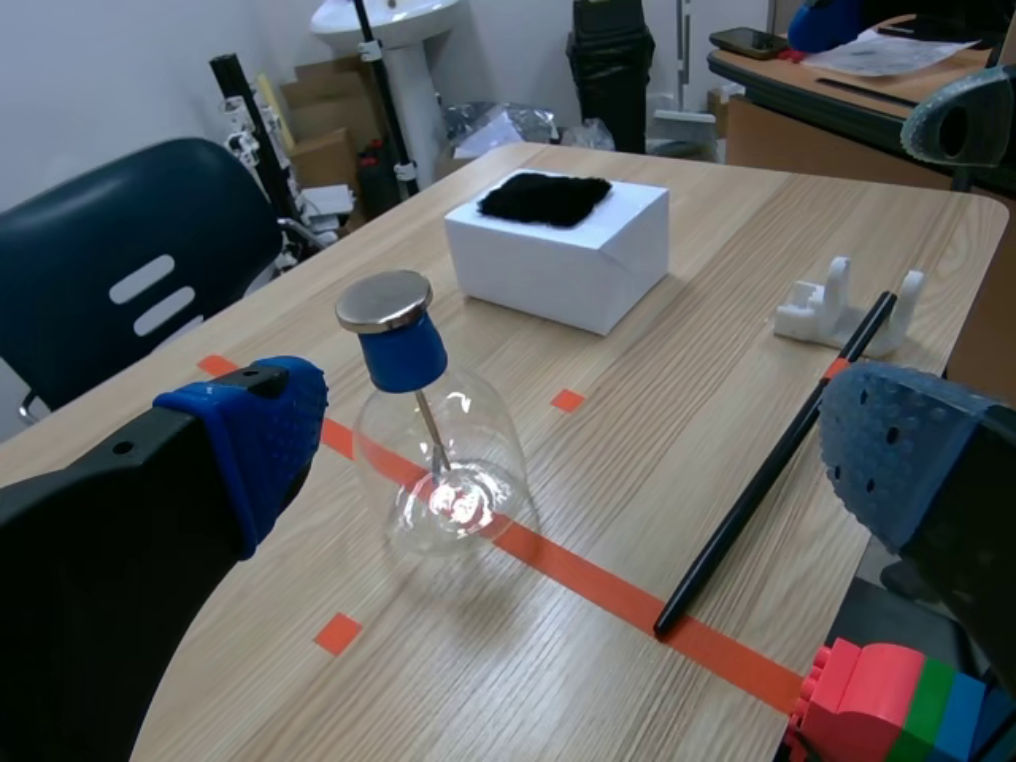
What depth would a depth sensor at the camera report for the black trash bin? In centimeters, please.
219.8
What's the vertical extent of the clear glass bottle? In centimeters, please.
15.5
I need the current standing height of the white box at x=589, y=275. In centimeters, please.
7.9
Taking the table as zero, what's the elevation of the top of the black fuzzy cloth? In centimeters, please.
9.0
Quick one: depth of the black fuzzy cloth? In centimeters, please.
51.4
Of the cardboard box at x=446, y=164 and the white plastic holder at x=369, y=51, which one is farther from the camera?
cardboard box
